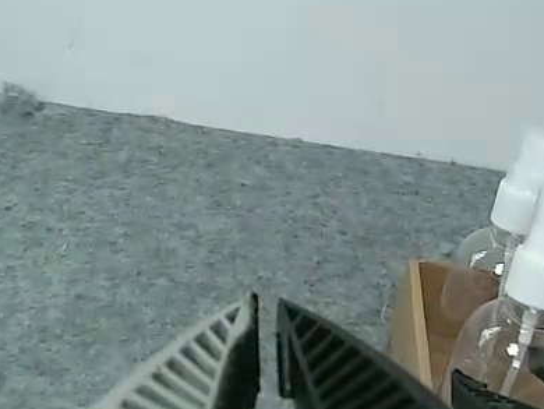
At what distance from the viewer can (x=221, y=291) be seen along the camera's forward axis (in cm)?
38.8

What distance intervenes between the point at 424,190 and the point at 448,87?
88 mm

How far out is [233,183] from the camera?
1.583 feet

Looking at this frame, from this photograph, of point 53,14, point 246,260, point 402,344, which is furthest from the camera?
point 53,14

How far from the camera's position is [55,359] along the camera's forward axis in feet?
1.09

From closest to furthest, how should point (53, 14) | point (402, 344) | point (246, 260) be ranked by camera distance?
point (402, 344), point (246, 260), point (53, 14)

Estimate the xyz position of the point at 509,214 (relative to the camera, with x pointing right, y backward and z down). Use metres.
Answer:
(0.103, -0.265, 0.004)

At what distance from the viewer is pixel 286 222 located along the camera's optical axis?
0.45 meters

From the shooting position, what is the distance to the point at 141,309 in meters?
0.37

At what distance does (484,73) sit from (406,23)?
0.258 feet

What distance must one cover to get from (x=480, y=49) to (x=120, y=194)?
0.30m

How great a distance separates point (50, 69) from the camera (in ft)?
1.75

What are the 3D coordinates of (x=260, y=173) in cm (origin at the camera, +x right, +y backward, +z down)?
(-0.9, -49.8, -2.4)

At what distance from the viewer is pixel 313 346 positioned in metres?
0.11

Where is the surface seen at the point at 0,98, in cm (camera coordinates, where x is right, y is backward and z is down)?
(-22.1, -54.2, -8.7)

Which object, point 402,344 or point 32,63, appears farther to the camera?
point 32,63

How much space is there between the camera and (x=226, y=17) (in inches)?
19.48

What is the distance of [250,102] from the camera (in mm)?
536

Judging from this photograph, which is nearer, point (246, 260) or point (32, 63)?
point (246, 260)

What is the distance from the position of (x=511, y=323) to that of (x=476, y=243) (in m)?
0.06

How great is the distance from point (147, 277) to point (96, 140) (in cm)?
16.2

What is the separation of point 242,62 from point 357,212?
157 millimetres
